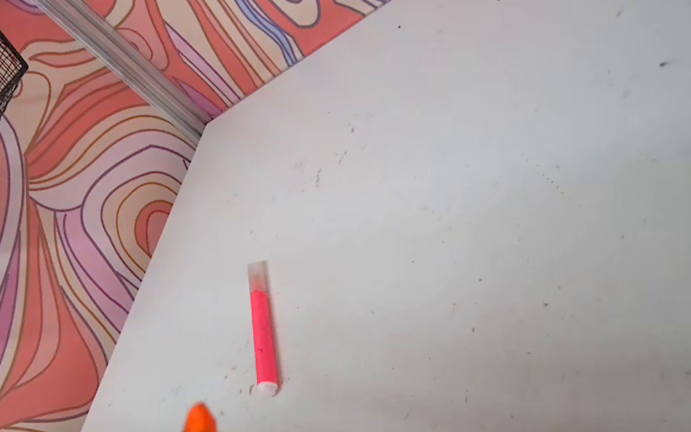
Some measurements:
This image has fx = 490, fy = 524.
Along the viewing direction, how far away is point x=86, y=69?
700 millimetres.
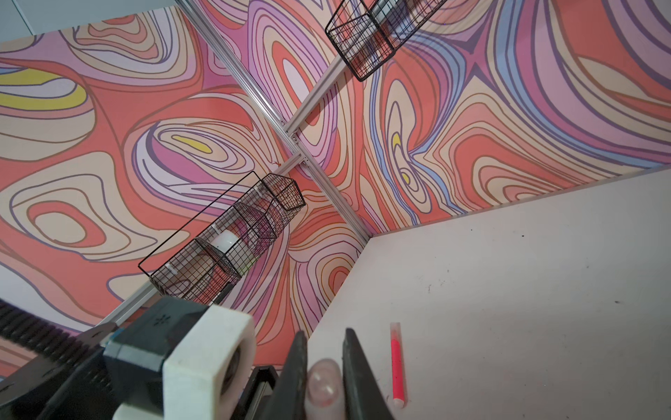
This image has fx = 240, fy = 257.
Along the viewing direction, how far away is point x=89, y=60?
580 millimetres.
